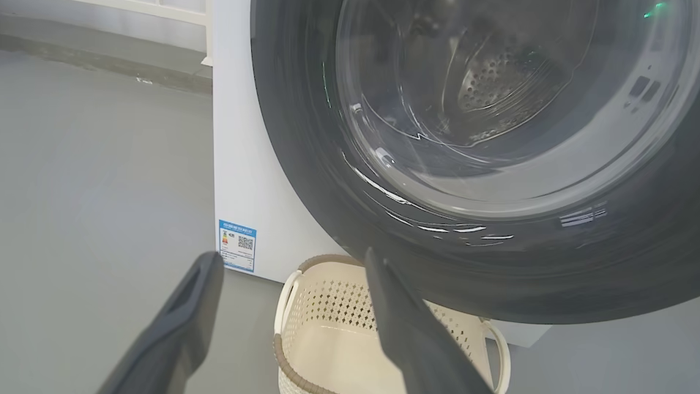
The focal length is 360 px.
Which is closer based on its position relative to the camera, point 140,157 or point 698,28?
point 698,28

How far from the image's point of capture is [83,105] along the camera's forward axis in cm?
95.2

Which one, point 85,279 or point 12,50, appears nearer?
point 85,279

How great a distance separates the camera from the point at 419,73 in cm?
42.1

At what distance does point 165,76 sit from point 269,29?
91.2 centimetres

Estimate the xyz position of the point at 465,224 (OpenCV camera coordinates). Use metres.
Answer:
(0.140, 0.034, 0.460)

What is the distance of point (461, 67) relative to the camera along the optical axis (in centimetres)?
41.2

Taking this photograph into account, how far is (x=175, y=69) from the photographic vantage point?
3.478ft

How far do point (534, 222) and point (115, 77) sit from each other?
4.199 ft

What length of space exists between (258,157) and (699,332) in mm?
964

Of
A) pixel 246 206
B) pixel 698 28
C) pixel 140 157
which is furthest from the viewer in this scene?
pixel 140 157

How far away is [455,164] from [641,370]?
554 mm

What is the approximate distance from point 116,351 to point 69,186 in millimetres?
431

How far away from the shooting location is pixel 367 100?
1.434 feet

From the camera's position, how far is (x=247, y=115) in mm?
448

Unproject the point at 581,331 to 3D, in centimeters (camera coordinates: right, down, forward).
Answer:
(43.4, 25.4, 72.4)

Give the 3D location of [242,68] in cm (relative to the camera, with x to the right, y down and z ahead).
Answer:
(-12.8, -15.4, 41.4)

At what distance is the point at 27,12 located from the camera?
116.9 centimetres

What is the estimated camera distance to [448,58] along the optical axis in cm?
40.8

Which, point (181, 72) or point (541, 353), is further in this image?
point (181, 72)

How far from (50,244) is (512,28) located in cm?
77.8

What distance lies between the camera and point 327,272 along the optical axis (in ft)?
1.809

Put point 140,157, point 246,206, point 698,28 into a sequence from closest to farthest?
point 698,28 → point 246,206 → point 140,157
